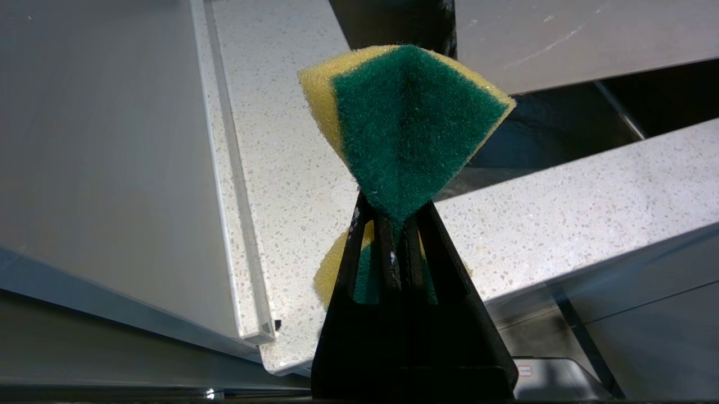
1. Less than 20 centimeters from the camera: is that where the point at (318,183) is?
No.
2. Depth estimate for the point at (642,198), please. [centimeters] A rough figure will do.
34 centimeters.
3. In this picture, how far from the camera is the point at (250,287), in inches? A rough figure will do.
11 inches.
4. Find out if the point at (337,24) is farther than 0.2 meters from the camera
Yes.
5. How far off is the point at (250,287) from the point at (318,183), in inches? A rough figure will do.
5 inches.
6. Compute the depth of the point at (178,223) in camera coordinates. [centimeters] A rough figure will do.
23 centimeters.
